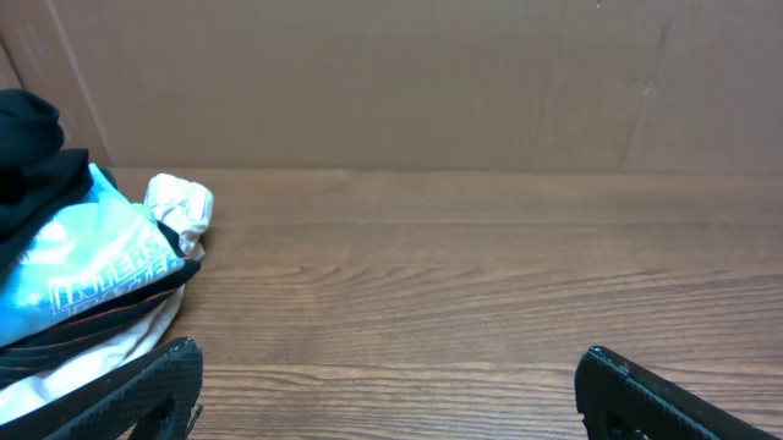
**Identify whether the white cloth located at (178, 199) is left or right of the gripper in the image.**
left

**Is the sky-blue garment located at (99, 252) within a radius of 110 mm around the gripper fingertips?**
No.

**Along the approach direction, how far must the gripper still advance to reach the white cloth located at (178, 199)? Measure in millimeters. Just the number.**
285

